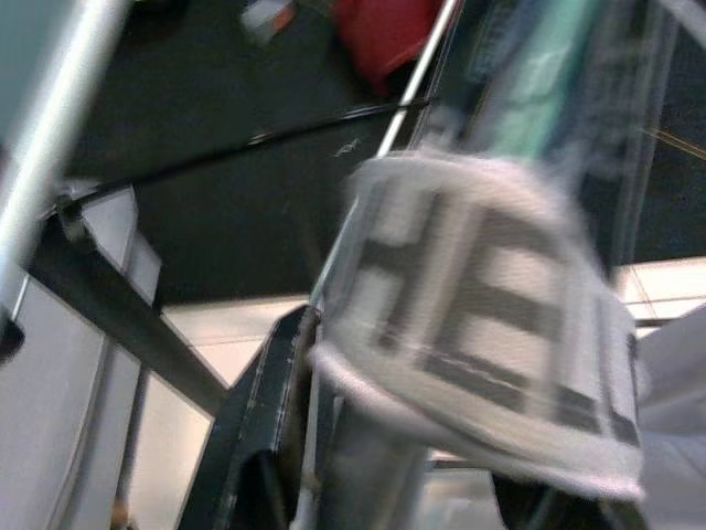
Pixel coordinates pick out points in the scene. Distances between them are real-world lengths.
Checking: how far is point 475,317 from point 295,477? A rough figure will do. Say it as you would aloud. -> Four centimetres
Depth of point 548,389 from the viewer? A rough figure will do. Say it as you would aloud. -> Six centimetres
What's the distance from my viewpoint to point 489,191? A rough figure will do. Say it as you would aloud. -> Six centimetres
